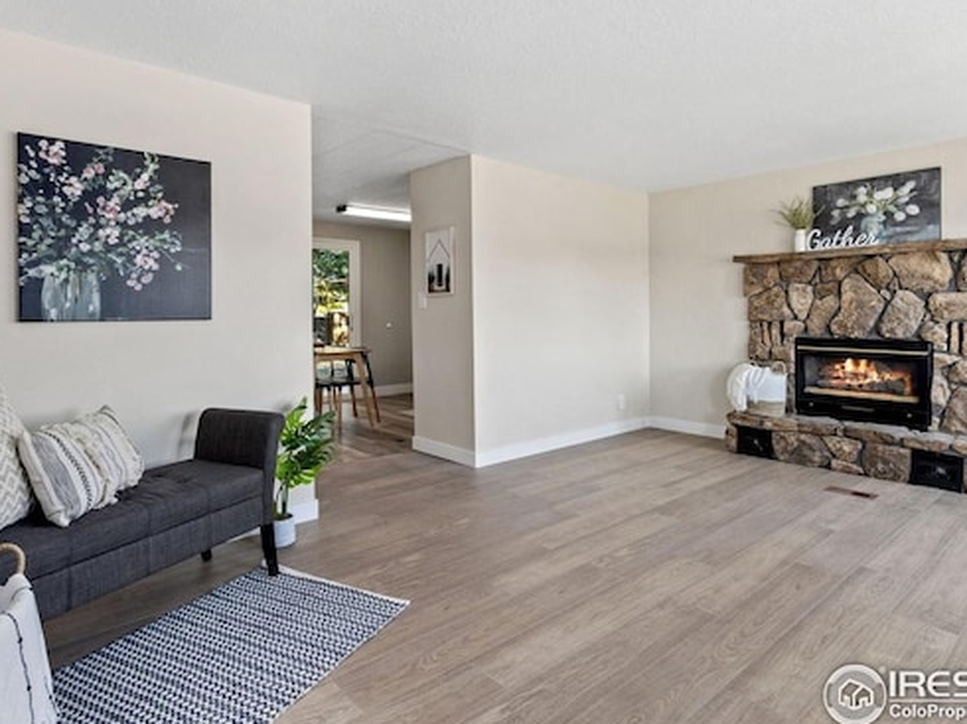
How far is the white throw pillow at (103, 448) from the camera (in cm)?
226.0
